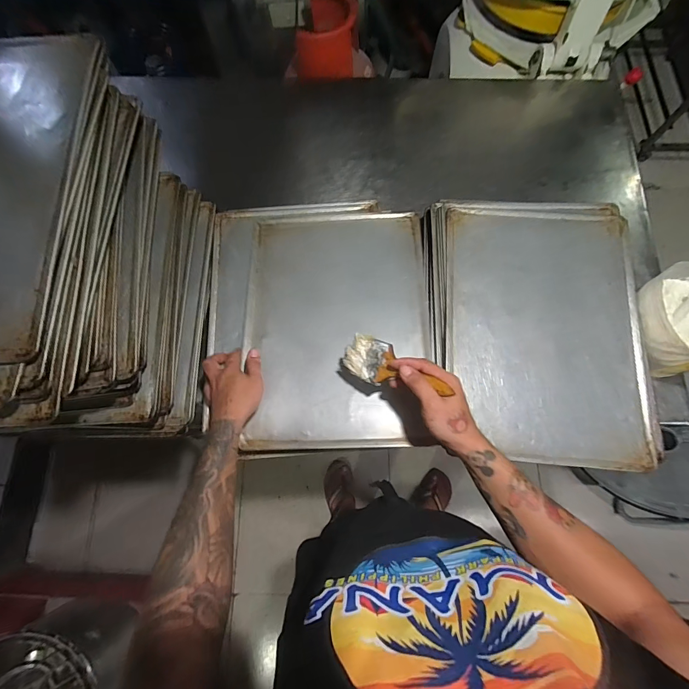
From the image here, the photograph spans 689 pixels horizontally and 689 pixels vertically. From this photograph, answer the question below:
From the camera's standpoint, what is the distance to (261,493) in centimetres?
137.2

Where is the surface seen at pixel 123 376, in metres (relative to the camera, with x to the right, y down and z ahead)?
(-0.305, 0.044, 0.474)

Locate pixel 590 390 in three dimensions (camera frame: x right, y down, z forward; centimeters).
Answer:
(40.9, 7.7, 57.2)

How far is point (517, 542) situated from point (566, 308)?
400mm

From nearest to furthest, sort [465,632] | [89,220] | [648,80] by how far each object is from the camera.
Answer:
[465,632]
[89,220]
[648,80]

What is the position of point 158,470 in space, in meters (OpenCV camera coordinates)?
(-0.801, 0.540, 1.476)

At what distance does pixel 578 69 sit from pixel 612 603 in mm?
1117

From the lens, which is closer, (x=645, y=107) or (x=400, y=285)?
(x=400, y=285)

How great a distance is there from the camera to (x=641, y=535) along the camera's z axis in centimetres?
128.2

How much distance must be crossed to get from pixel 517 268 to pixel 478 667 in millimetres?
572

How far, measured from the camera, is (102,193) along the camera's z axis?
1.561ft

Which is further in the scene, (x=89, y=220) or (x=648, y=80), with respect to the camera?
(x=648, y=80)

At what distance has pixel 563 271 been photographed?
0.61 metres

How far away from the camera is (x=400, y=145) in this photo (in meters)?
0.84

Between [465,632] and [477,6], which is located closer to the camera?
[465,632]

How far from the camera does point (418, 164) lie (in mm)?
823

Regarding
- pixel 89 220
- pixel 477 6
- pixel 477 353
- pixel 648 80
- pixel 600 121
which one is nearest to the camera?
pixel 89 220

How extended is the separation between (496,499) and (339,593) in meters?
0.22

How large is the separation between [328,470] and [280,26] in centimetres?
161.5

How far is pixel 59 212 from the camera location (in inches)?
16.24

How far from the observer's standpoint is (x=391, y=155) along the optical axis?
822 mm

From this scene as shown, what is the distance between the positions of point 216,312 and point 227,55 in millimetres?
1555

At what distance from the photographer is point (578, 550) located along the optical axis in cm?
37.1
